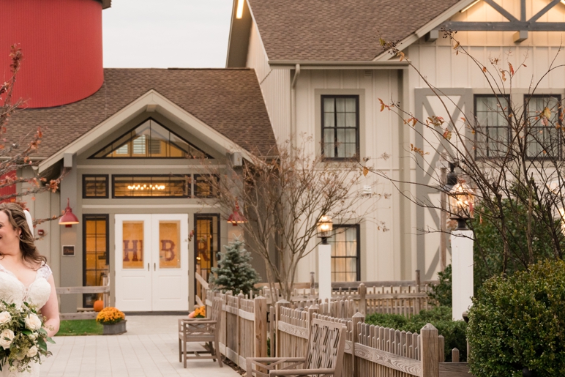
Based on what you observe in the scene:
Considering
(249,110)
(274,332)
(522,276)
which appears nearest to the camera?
(522,276)

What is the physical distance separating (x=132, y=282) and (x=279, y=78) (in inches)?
258

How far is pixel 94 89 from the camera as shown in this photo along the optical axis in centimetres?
2964

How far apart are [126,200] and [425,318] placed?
1285cm

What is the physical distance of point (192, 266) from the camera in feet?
87.6

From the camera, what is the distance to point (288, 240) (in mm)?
23138

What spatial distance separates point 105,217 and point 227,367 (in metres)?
10.8

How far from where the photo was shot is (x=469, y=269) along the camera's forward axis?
12.7 meters

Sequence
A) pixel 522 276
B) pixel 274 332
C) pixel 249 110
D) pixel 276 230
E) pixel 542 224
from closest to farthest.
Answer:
pixel 522 276
pixel 542 224
pixel 274 332
pixel 276 230
pixel 249 110

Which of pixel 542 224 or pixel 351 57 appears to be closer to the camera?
pixel 542 224

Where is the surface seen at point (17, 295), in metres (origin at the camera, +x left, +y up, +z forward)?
(1.49, -0.60, 5.74)

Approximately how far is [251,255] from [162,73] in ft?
29.3

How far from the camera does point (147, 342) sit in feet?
68.0

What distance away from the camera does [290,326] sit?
473 inches

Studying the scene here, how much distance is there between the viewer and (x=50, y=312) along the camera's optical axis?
6.10 m

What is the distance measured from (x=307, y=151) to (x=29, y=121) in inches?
312

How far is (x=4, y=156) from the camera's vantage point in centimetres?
1881

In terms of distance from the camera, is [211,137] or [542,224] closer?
[542,224]

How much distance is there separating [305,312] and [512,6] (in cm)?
1650

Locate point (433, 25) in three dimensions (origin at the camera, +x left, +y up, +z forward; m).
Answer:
(-3.59, 3.88, 24.89)

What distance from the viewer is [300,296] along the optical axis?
21.1 metres

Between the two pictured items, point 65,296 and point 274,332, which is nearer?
point 274,332

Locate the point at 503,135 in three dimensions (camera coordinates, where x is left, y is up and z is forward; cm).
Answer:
(-557, 133, 2653)
